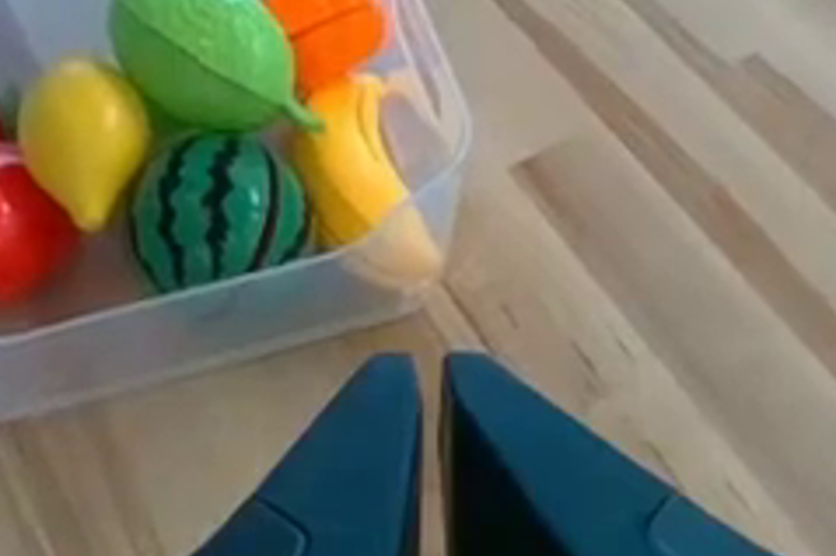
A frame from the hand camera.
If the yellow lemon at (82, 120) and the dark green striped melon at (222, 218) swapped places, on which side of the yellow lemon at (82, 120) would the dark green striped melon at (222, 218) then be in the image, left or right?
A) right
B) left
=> B
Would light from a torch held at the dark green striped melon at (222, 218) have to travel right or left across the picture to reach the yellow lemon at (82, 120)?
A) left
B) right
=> A
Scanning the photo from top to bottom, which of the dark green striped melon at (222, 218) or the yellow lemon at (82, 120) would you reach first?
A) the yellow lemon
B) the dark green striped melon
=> A
